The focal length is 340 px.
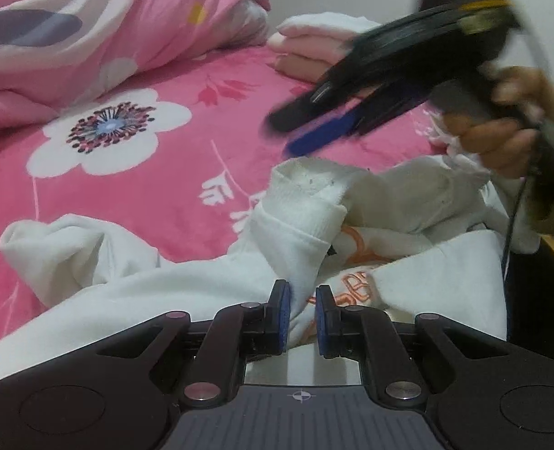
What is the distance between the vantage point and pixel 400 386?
6.1cm

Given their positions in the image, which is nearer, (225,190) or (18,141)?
(225,190)

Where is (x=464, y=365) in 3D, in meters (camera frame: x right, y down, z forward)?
(0.041, 0.032, 0.064)

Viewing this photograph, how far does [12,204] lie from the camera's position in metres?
0.283

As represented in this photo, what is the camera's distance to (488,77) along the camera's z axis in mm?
169

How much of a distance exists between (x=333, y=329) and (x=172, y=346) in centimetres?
4.8

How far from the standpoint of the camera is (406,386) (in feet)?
0.202

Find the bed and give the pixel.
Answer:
(156, 168)

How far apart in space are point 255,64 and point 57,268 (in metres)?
0.668

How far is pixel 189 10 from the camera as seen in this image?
0.533 meters

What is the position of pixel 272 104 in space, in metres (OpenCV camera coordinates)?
(-0.009, -0.187, 0.513)

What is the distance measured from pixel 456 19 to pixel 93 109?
496 mm

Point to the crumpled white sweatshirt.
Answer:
(211,277)

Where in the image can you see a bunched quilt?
[74,4]

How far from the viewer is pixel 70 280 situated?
0.172 m

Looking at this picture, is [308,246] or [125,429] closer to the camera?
[125,429]

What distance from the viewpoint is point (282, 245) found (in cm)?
18.4

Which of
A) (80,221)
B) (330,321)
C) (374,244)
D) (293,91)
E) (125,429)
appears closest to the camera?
(125,429)

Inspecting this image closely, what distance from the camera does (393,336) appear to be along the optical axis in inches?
3.27

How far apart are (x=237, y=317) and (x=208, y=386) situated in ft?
0.112
